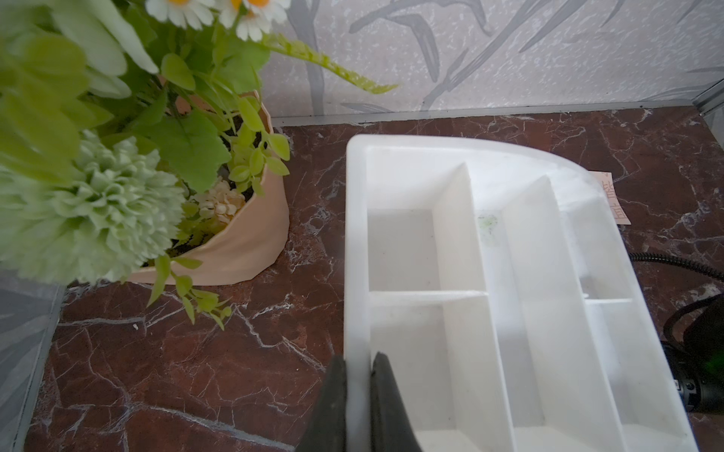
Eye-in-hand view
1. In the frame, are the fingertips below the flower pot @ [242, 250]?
Yes.
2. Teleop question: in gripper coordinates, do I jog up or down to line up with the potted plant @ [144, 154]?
In the gripper's own frame, pointing straight at the potted plant @ [144, 154] requires the gripper to move up.
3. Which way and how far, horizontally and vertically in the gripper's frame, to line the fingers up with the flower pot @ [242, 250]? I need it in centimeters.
To line the gripper up with the flower pot @ [242, 250] in its own frame, it should move 10.8 centimeters left and 3.6 centimeters down.
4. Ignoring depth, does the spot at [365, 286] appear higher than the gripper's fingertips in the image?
Yes.
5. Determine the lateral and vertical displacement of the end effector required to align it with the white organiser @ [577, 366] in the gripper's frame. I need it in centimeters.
It's 11.3 centimeters right and 3.3 centimeters down in the gripper's frame.
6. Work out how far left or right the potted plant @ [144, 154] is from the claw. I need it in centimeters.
Estimate: 9.6 centimeters left.
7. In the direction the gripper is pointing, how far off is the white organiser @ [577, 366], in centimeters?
Looks like 2.4 centimeters.
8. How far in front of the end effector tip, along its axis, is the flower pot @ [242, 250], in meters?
That'd be 0.135 meters.
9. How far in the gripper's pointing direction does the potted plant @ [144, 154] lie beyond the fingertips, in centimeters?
5.1 centimeters more.
